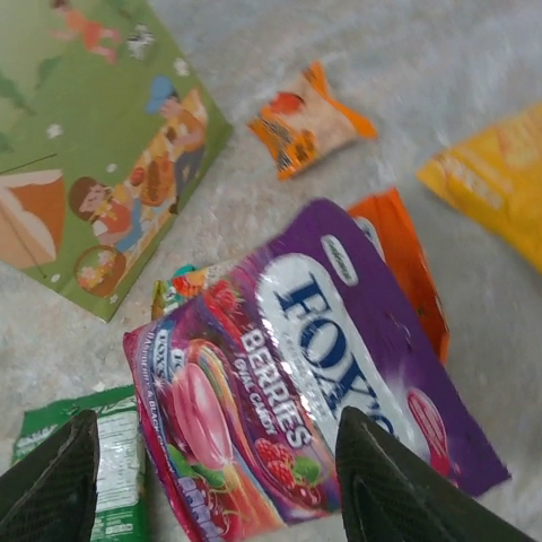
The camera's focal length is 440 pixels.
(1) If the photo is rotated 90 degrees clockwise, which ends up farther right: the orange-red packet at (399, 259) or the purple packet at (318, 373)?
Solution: the orange-red packet
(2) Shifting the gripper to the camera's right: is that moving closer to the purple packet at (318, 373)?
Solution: yes
